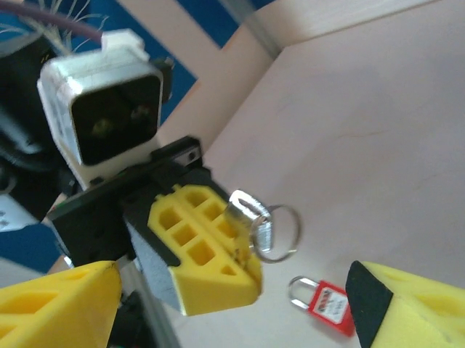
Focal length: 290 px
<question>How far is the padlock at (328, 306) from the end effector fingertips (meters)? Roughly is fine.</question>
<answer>Approximately 0.24 m.</answer>
